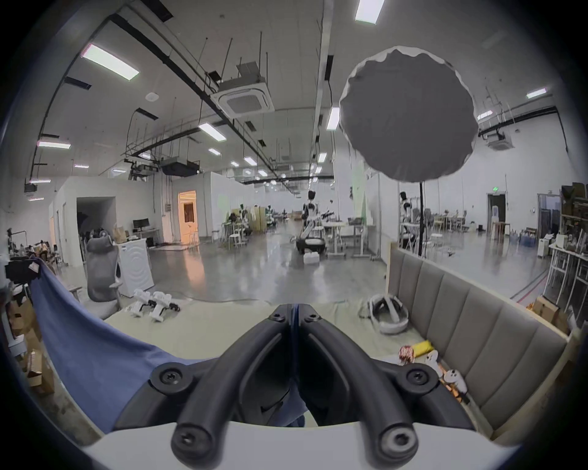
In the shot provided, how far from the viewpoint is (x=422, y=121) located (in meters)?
0.618

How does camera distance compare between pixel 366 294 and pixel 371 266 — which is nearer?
pixel 366 294

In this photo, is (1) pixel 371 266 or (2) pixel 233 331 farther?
(1) pixel 371 266

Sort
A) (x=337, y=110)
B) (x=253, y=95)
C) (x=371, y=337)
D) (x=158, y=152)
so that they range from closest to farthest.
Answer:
(x=371, y=337) < (x=253, y=95) < (x=337, y=110) < (x=158, y=152)

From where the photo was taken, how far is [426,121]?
607 mm

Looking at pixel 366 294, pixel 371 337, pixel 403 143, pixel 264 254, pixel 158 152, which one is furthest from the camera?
pixel 158 152

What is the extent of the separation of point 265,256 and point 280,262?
767 mm

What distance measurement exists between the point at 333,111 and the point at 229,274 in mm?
4253

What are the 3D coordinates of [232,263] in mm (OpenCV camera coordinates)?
(-1445, 651, 3885)

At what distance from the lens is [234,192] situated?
24.228ft

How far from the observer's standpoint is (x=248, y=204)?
25.032 feet

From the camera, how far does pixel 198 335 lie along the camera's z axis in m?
0.748

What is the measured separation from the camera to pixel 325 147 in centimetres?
687.5

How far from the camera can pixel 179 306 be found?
1028mm

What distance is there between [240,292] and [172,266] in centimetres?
253.7

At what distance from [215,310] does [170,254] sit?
5276 mm

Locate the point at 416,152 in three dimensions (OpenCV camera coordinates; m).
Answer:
(0.710, -0.479, 0.774)

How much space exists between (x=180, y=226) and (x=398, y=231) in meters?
7.725

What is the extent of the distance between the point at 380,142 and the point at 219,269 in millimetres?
3601

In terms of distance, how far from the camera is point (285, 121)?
20.540 ft

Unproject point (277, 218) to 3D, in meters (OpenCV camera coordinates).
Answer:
(-0.722, -0.714, 7.460)

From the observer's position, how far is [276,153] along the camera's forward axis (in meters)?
7.685

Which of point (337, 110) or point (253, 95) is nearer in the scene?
point (253, 95)
